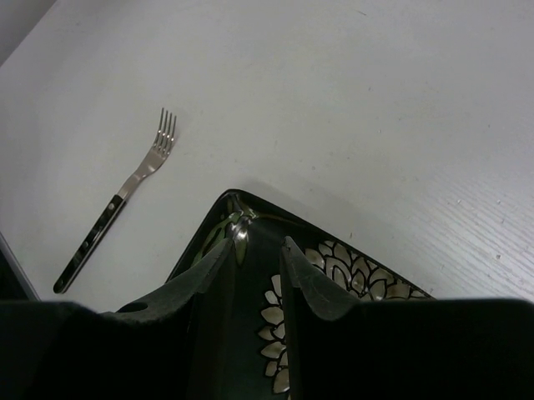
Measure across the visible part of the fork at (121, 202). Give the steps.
Actual span ≈ 18.7 cm
Endpoints: (79, 272), (175, 115)
Span in pixels = √((175 − 79)² + (272 − 115)²) = 184 px
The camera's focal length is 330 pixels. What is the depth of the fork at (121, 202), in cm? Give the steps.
Depth = focal length × actual span / span in pixels = 330 × 18.7 / 184 = 33.5 cm
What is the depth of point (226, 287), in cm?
11.9
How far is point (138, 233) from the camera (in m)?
0.319
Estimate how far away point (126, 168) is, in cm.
34.4
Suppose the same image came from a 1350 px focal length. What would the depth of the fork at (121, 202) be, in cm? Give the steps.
Depth = focal length × actual span / span in pixels = 1350 × 18.7 / 184 = 137.2 cm
